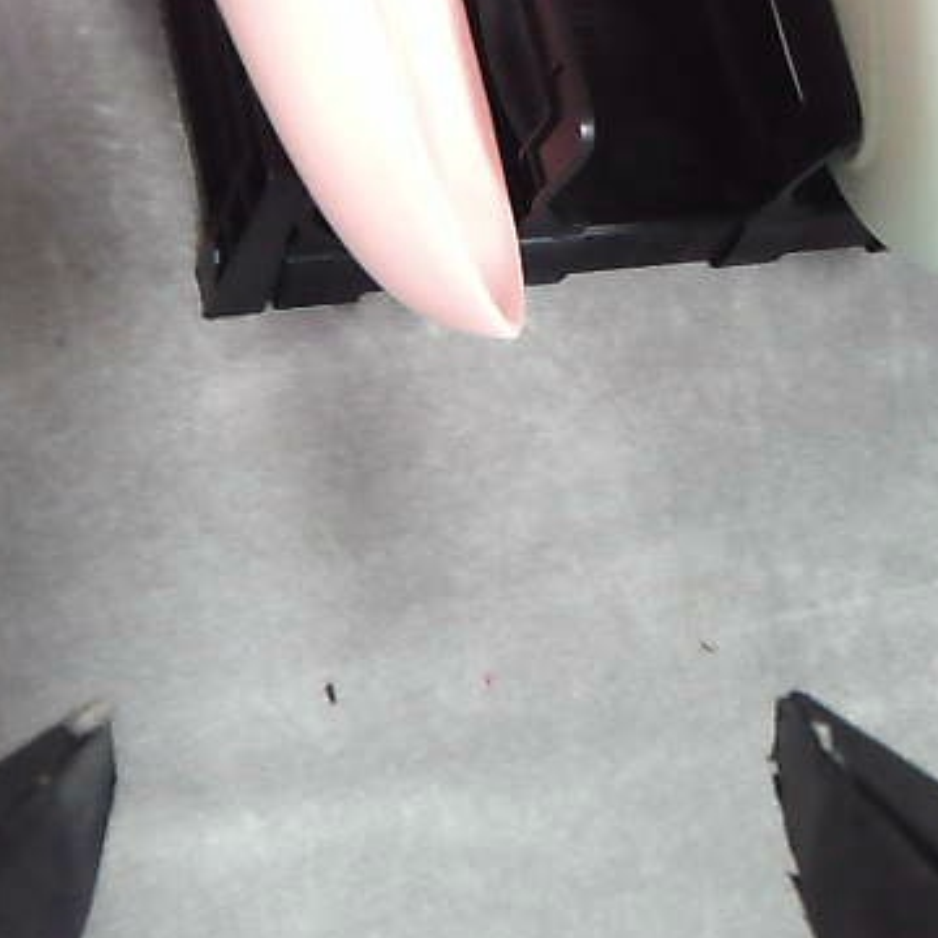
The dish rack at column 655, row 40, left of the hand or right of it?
right
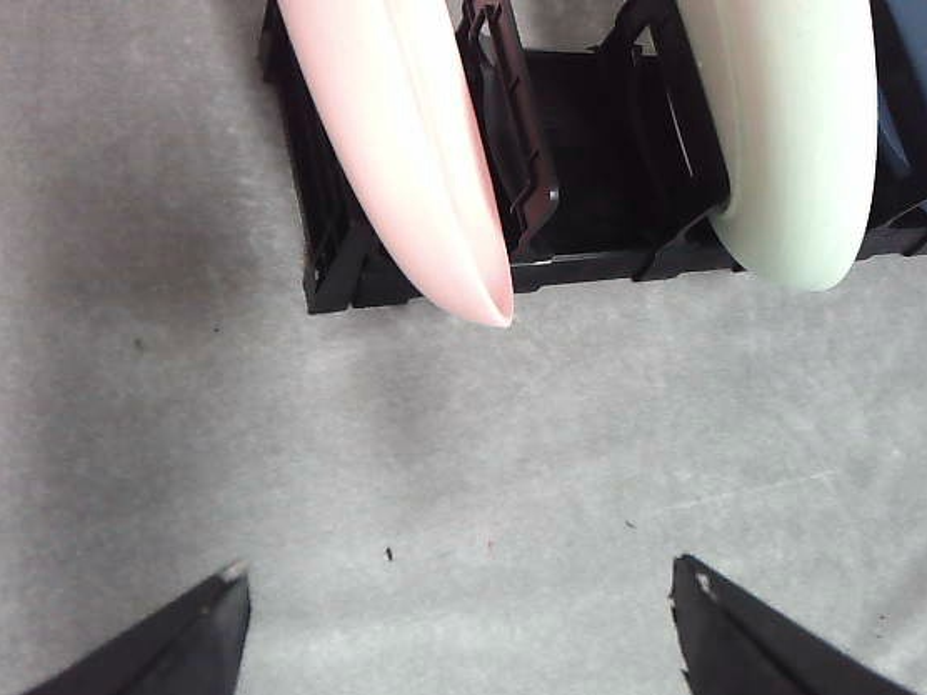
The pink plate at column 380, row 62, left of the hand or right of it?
left
